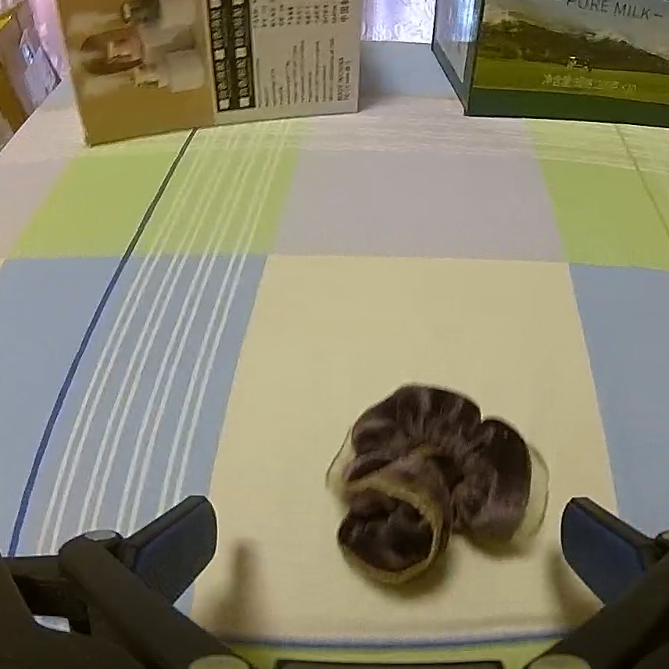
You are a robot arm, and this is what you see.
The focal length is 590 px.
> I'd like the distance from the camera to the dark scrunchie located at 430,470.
16.2 centimeters
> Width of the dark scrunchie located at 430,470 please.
5.5 centimeters
